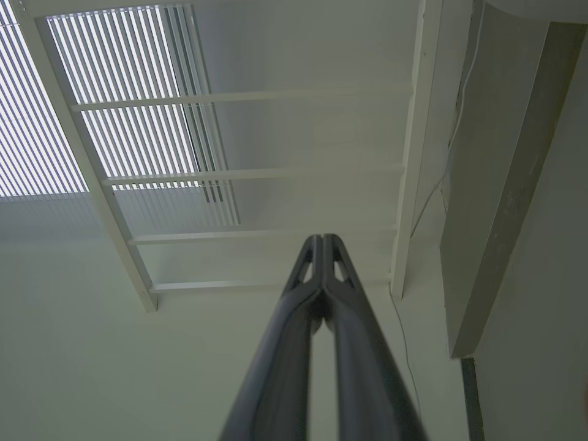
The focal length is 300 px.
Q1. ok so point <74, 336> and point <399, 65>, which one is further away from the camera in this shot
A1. point <74, 336>

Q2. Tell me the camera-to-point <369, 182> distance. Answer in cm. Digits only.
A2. 98.2

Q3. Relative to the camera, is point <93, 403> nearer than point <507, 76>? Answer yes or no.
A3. no

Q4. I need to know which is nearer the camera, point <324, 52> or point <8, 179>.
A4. point <324, 52>

